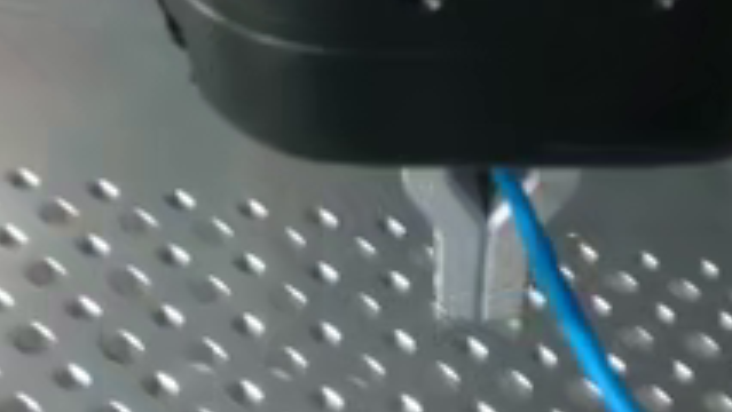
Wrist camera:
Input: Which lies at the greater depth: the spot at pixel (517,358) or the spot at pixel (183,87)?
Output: the spot at pixel (183,87)
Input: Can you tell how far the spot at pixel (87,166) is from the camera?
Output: 0.290m
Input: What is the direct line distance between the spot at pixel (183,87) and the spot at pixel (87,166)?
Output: 0.044m
